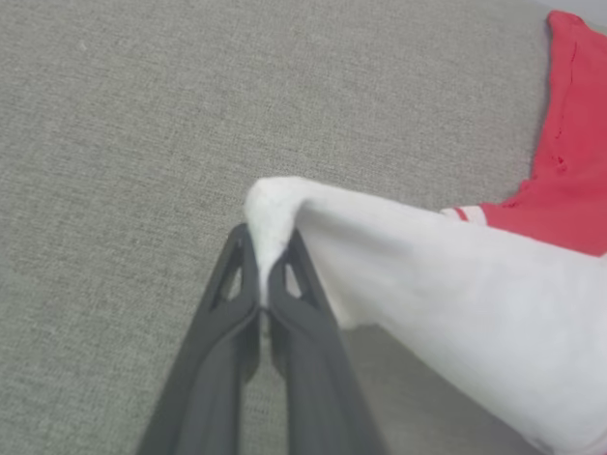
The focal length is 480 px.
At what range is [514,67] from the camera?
0.975ft

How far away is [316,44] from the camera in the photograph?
26.3cm

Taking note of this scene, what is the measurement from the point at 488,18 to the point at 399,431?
29.5 cm

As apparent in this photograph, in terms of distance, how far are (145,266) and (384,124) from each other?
13.3cm

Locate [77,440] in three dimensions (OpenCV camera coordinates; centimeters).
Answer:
(-6.7, 6.4, 14.0)

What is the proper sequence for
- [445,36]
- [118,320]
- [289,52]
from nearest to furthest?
1. [118,320]
2. [289,52]
3. [445,36]

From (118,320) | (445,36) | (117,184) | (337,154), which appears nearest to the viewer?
(118,320)

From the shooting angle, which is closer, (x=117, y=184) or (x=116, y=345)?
(x=116, y=345)

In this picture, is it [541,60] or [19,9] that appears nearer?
[19,9]

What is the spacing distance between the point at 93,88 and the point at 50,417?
0.139 metres

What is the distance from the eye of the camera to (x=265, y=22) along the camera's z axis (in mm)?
265

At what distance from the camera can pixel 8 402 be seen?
141mm

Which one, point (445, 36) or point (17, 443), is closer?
point (17, 443)

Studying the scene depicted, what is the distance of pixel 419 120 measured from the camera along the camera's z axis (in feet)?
0.795

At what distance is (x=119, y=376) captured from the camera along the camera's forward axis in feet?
0.495

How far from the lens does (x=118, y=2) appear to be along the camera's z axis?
24.8 centimetres

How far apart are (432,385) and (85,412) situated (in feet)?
0.377

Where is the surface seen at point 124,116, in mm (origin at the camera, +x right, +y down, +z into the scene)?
(-79, -49, 202)

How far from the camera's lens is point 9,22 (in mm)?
222

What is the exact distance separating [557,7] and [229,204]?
56.3 centimetres

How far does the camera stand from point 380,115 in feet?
0.781

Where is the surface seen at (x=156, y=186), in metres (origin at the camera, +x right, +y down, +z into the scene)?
(-0.059, -0.016, 0.187)

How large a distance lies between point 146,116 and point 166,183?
38mm
